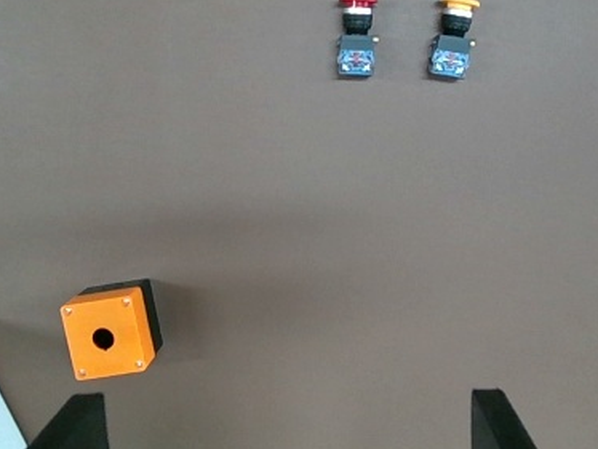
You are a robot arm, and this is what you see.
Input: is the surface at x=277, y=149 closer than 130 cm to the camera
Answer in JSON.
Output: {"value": true}
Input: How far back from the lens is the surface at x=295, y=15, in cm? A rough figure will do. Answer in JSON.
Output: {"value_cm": 61}
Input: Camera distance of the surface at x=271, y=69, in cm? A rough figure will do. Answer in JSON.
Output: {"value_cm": 62}
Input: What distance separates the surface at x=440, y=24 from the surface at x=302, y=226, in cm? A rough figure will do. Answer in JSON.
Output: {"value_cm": 25}
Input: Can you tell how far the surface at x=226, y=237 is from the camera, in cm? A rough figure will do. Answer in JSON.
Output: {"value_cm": 66}
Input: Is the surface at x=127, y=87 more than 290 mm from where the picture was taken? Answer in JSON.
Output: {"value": true}
